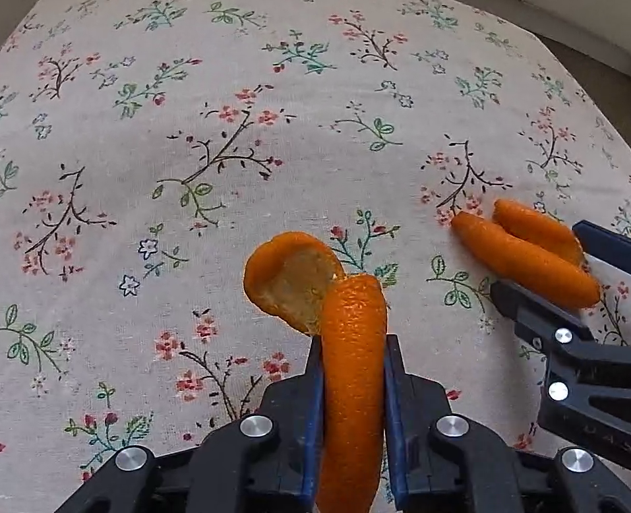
Q1. Which of the floral tablecloth at pixel x=160, y=188 and the spot at pixel x=48, y=440 is the camera farther from?
A1. The floral tablecloth at pixel x=160, y=188

Q2. how far between the spot at pixel x=93, y=98 and the floral tablecloth at pixel x=160, y=188
A2. Approximately 7.9cm

Q3. i need the depth for the spot at pixel x=543, y=287
A3. Approximately 16.9cm

Q4. Check whether the distance from the camera to the spot at pixel x=236, y=404 is below 20cm.
A4. Yes

Q5. Give me the direct distance from the spot at pixel x=543, y=287 to the spot at pixel x=500, y=333.
A5. Approximately 3.1cm

Q6. Give me the depth of the spot at pixel x=237, y=170.
A6. Approximately 18.4cm

Q7. The spot at pixel x=93, y=98 is less than 31cm from camera, true?
A7. Yes

